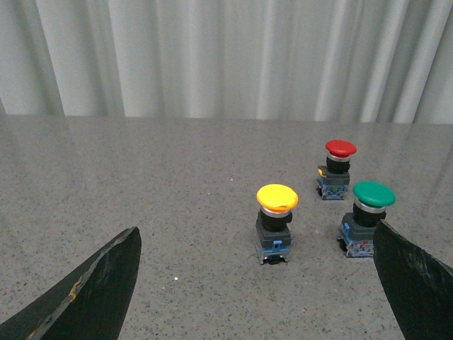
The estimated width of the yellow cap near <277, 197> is 1.5 in.
